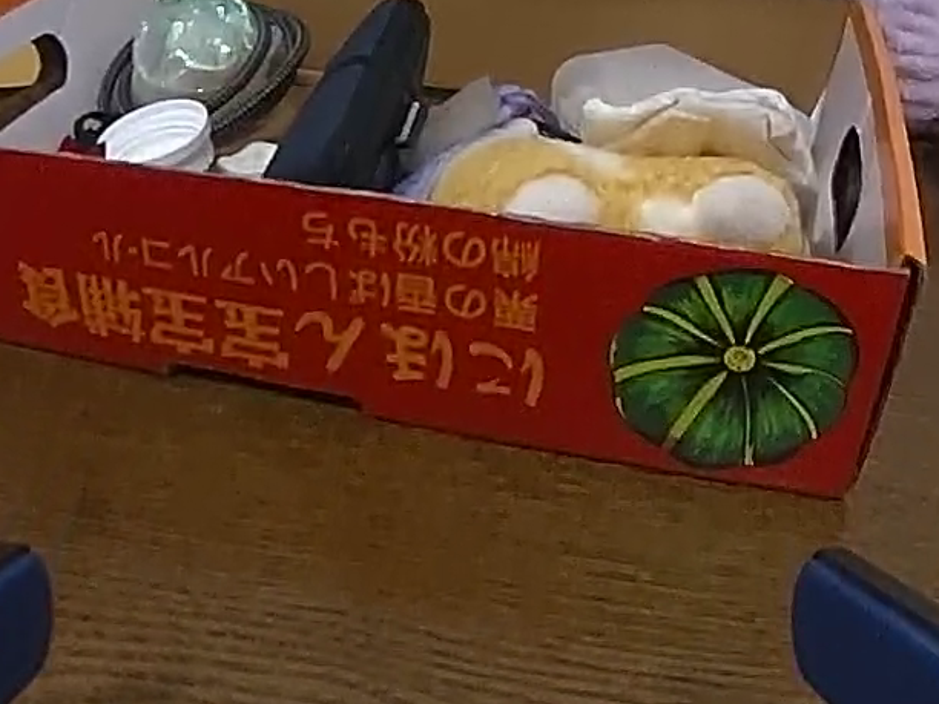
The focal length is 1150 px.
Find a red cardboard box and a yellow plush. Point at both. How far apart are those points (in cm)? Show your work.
Red cardboard box: pixel (606, 345), depth ~ 27.1 cm
Yellow plush: pixel (726, 200), depth ~ 28.5 cm
Offset across the image ~ 4.9 cm
Depth offset = 28.5 - 27.1 = 1.4 cm
Total distance = sqrt(offset across the image**2 + depth offset**2) = sqrt(4.9**2 + 1.4**2) = 5.1 cm
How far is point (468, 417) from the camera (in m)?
0.296
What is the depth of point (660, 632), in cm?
24.4
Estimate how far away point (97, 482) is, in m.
0.284
